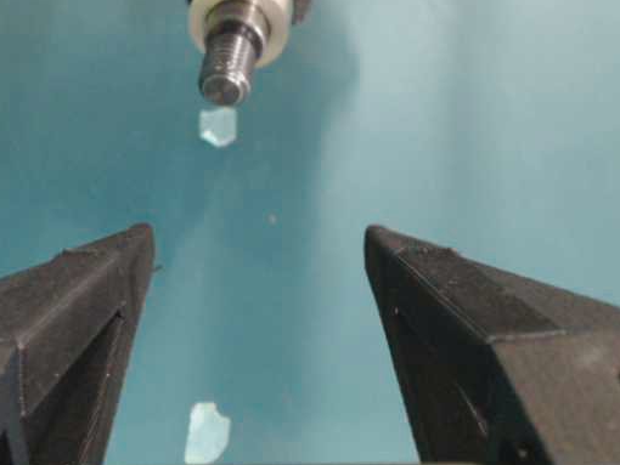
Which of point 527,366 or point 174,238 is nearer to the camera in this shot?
point 527,366

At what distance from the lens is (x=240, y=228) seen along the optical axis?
207 mm

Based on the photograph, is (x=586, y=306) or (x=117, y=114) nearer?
(x=586, y=306)

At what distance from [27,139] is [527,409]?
16.9 cm

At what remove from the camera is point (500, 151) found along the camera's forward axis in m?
0.224

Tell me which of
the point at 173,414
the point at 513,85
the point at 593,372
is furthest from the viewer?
the point at 513,85

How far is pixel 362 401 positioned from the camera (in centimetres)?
20.1

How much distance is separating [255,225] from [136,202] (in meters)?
0.032

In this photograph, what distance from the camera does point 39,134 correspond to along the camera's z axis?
8.08 inches

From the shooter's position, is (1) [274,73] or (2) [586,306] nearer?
(2) [586,306]

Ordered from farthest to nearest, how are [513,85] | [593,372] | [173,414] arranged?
[513,85] > [173,414] > [593,372]

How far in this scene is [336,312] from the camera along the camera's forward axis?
206mm

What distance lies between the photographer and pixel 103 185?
0.205 m

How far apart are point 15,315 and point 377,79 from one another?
15.6 cm

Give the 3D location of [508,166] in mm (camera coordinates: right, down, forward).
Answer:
(57, -19, 223)

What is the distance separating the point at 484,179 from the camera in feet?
0.726

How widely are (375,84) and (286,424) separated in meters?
0.098

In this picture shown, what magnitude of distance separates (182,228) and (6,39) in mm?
73

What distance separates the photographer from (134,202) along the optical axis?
0.673ft

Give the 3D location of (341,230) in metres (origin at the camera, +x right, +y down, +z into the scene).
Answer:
(0.008, -0.001, 0.211)

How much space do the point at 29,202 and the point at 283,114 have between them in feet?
0.238

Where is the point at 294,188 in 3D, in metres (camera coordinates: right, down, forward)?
(-0.004, -0.012, 0.212)

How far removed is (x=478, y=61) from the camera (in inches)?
9.04
